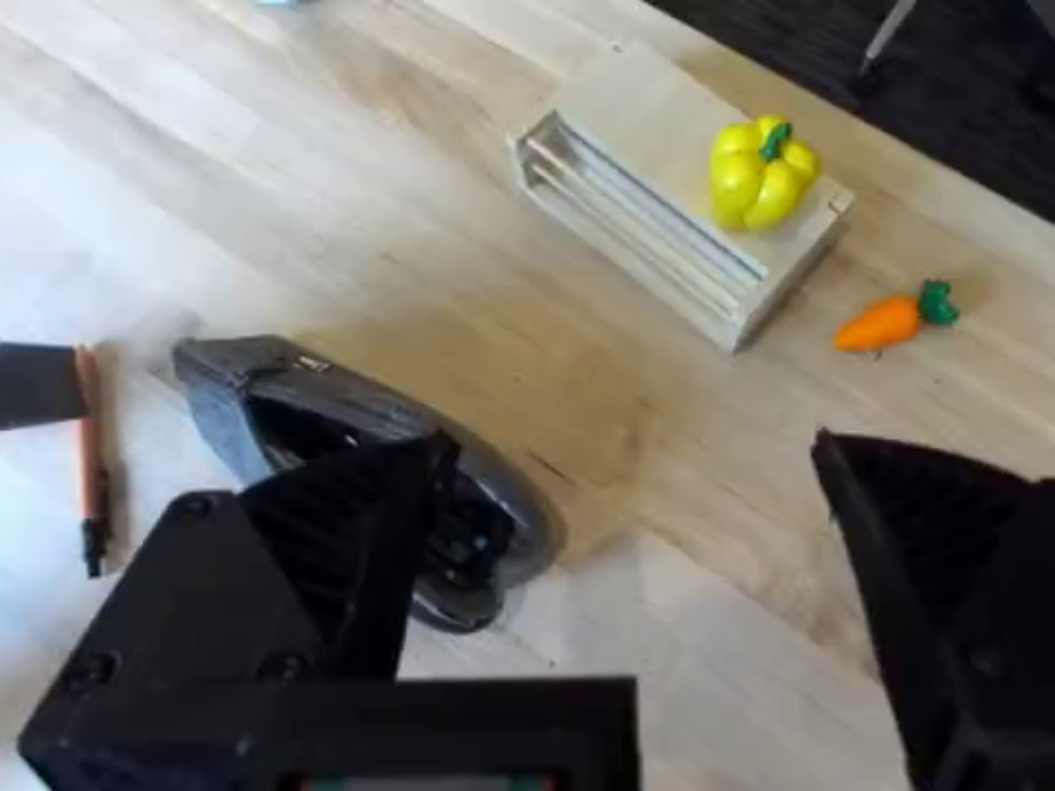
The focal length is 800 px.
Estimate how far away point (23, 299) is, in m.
0.534
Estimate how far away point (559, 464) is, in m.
0.497
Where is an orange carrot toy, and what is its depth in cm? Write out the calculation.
Location: (889, 321)
Edge pixels: (836, 340), (948, 299)
Apparent size = √((948 − 836)² + (340 − 299)²) = 119 px
True size ≈ 7.2 cm
Depth = focal length × true size / apparent size = 800 × 7.2 / 119 = 48.4 cm
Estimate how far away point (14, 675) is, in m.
0.471
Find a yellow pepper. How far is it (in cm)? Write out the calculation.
Location: (761, 161)
Edge pixels: (764, 117), (764, 229)
Apparent size = 229 − 117 = 112 px
True size ≈ 6.0 cm
Depth = focal length × true size / apparent size = 800 × 6.0 / 112 = 42.9 cm
